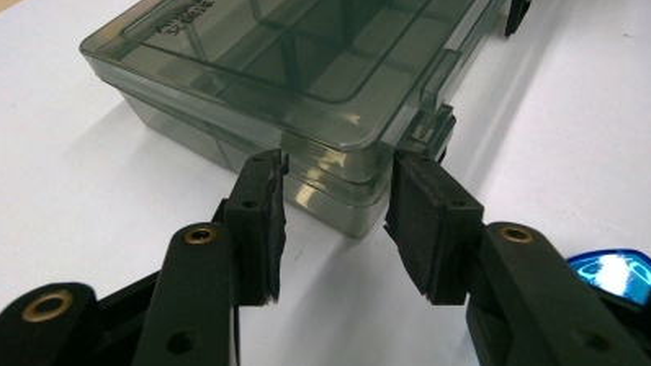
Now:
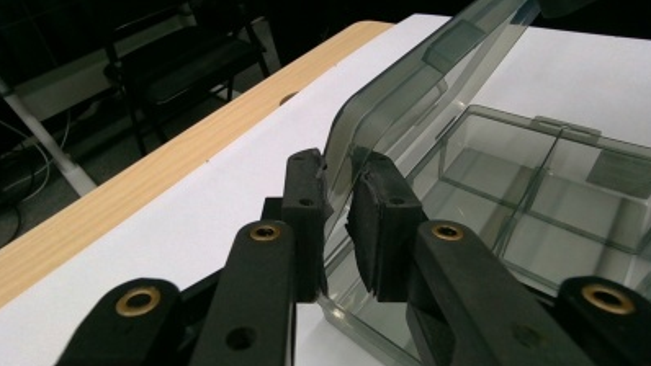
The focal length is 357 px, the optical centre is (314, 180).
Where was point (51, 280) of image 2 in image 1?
out of view
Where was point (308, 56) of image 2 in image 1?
out of view
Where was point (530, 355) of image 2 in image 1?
on the gripper
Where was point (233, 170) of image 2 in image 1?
[65, 0]
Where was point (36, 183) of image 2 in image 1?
out of view
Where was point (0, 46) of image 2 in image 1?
out of view
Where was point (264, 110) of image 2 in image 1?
out of view
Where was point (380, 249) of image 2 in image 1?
on the gripper
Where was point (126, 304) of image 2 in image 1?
on the gripper
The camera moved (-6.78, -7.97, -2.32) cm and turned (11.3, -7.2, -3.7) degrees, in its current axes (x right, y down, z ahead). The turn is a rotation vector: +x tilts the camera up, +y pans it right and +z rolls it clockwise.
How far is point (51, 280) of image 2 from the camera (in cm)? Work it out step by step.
In image 1: out of view, so can't triangulate
Depth by eye: about 26.8 cm
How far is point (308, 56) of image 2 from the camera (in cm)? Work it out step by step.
In image 1: out of view, so can't triangulate
Depth by eye: about 52.8 cm
